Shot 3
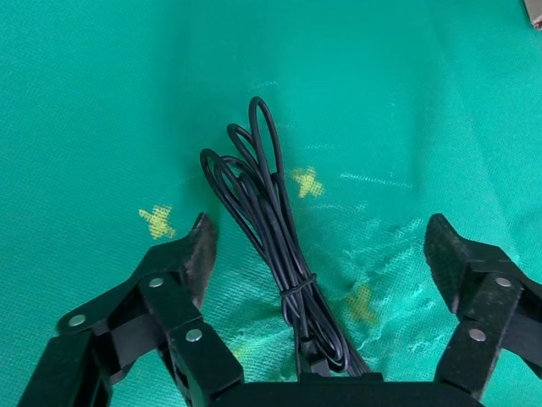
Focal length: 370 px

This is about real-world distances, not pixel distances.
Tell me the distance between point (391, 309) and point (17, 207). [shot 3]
6.3 inches
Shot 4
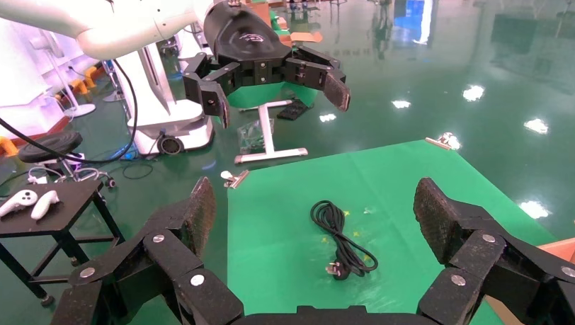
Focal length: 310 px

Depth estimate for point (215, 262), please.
22.1 inches
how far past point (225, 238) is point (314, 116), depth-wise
17.0 inches
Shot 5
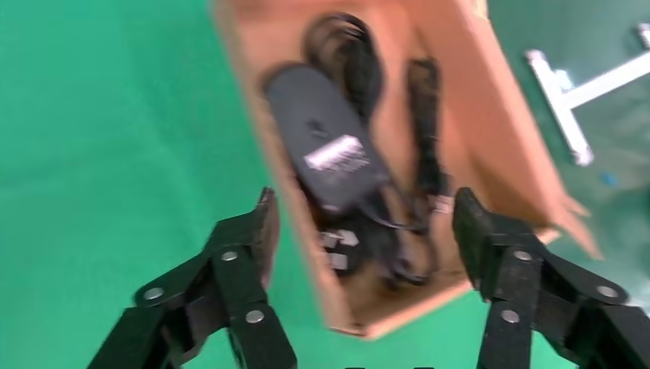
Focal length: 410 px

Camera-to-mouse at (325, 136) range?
10.4 inches
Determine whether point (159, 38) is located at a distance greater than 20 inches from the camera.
Nope
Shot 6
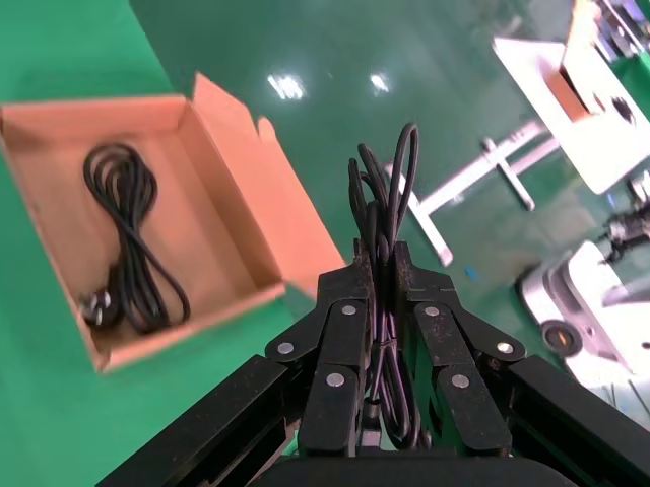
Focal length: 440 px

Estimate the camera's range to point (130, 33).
22.3 inches
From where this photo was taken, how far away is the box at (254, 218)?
18.9 inches
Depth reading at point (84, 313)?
15.7 inches
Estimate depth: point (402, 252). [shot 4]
21.8 inches
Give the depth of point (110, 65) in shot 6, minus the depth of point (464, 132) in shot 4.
-14.7 inches
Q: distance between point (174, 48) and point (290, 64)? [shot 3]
2.1 inches
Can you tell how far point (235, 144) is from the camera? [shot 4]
37.1 inches
